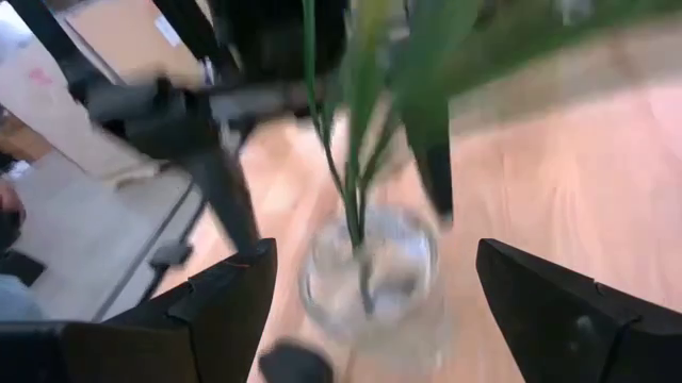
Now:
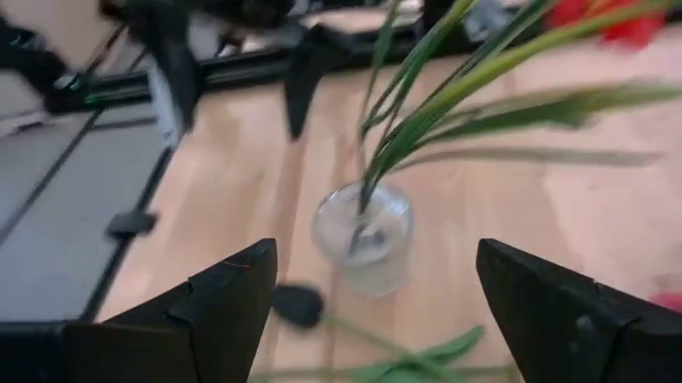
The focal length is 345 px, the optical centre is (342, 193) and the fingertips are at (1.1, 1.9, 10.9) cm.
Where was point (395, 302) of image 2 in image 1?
[430, 381]
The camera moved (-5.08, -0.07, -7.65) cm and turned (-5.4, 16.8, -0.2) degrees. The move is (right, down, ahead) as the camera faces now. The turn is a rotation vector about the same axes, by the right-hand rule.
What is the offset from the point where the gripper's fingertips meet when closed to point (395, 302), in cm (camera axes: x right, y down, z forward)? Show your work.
Same point in image 1: (430, 381)
Lens distortion: small
With the camera's turn undone = (430, 381) rotated by (5.4, -16.8, 0.2) degrees = (325, 336)
Shift in x = 325 − 395 = -70 px
Pixels from centre = 325 − 342 = -17 px
Depth = (focal length × move right − pixels from centre × move ahead) / shift = (345 × (-5.08) − (-17) × (-7.65)) / (-70) = (-1752.6 − 130.05) / (-70) = -1882.65 / (-70) = 26.9 cm
Right of the camera = (x − centre x) × depth / focal length = (395 − 342) × 26.9 / 345 = 4.1 cm
Down from the camera = (y − centre y) × depth / focal length = (302 − 193) × 26.9 / 345 = 8.5 cm
Offset = (right, down, depth) − fingertips = (4.1, 8.5, 26.9) − (1.1, 1.9, 10.9) = (3.0, 6.6, 16.0) cm
Between the fingers? no
